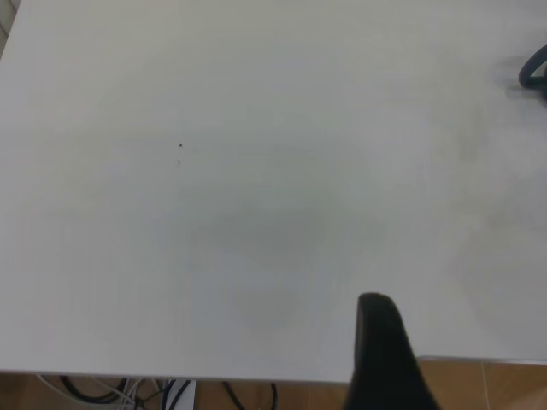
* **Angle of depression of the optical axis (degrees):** 64
